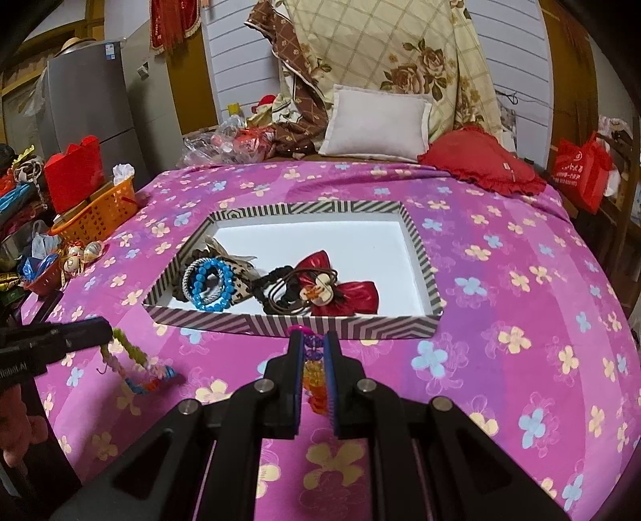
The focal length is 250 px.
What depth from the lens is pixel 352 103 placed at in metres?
0.80

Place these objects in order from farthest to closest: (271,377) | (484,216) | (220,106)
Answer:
(220,106) → (484,216) → (271,377)

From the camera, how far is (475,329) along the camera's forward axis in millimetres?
209

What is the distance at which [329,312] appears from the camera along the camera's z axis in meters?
0.24

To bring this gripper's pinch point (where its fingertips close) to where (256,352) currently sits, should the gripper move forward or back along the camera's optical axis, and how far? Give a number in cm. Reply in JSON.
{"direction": "forward", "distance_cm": 9.8}

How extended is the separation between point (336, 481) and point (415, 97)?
1133mm

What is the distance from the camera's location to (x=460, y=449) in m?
0.04

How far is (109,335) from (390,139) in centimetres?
90.3

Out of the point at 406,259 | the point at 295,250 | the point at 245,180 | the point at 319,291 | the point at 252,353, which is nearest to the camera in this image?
the point at 252,353

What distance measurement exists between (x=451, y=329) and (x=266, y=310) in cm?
19.6

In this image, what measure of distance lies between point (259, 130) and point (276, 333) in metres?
0.99

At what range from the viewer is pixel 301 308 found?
25.0 centimetres

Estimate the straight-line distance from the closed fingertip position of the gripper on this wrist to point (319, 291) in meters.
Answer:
0.12

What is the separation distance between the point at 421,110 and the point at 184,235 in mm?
946

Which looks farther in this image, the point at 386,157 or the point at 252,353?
the point at 386,157

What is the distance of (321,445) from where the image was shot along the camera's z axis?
0.506 ft

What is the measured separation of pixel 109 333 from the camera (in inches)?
5.22

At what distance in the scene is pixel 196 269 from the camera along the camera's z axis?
287mm

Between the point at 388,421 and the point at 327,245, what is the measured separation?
295 mm

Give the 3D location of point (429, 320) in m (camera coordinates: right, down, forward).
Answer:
(0.105, 0.040, 0.193)

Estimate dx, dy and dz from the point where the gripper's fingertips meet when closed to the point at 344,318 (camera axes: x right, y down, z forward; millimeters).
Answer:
(28, 0, 72)

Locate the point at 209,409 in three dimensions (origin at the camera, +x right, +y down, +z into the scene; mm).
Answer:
(-34, 46, 69)

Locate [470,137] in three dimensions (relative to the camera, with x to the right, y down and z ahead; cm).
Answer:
(50.7, -43.1, 56.1)

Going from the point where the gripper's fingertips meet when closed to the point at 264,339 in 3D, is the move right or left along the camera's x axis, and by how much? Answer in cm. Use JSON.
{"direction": "left", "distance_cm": 4.6}

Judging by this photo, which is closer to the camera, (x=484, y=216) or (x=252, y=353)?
(x=252, y=353)

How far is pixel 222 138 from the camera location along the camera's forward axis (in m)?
0.93
